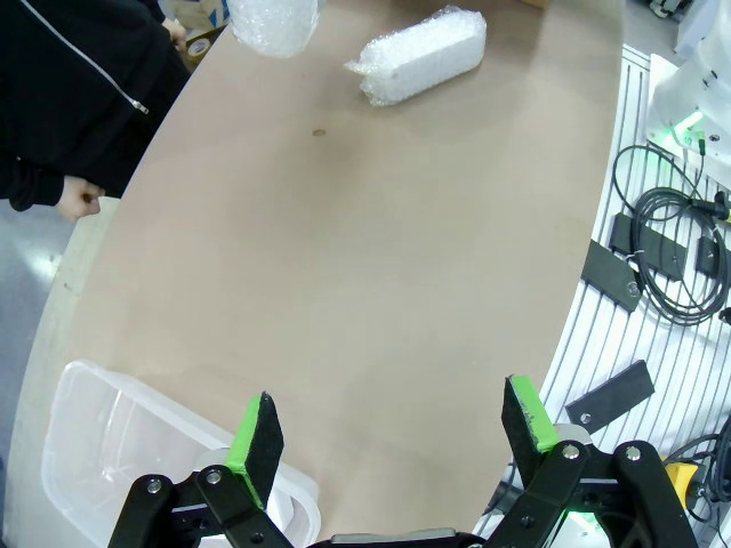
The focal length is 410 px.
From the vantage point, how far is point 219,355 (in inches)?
18.15

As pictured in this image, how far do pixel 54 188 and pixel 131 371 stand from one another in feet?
1.205

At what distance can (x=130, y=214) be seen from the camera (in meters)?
0.508

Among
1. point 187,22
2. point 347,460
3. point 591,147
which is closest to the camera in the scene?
point 347,460

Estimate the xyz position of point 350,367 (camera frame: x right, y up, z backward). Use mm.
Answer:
(-16, -96, -445)

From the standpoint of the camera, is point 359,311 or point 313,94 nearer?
point 359,311

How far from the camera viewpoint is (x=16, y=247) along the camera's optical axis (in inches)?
61.14

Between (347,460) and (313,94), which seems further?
(313,94)

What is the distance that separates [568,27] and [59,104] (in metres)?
0.768

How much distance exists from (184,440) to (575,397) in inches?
21.45

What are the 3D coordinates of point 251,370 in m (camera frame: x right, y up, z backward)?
(-0.129, -0.105, -0.454)

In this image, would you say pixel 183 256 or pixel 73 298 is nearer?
pixel 183 256

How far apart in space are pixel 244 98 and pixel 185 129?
0.313 feet

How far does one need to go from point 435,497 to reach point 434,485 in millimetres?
14

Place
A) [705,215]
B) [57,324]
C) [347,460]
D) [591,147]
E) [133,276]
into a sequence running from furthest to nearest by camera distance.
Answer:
1. [57,324]
2. [705,215]
3. [133,276]
4. [591,147]
5. [347,460]

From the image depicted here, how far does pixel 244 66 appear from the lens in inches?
20.91

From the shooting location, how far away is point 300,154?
495 mm

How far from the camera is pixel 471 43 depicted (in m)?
0.431

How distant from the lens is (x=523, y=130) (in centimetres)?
47.2

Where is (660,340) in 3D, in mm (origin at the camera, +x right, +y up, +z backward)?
(477, -100, -542)

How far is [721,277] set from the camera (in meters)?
0.524

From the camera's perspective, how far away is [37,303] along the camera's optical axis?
149.2cm

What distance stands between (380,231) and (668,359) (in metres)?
0.514
